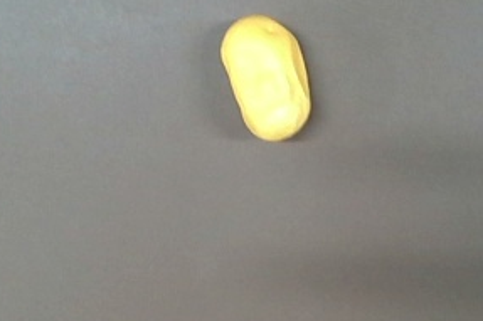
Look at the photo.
Operator: Let me know the length of the yellow potato. Measure in mm.
Robot: 86 millimeters
Operator: Estimate the yellow potato's real width, not how big it looks in the image. Measure in mm.
Robot: 53 millimeters
Operator: please estimate depth for the yellow potato
Measure in mm.
Robot: 444 millimeters
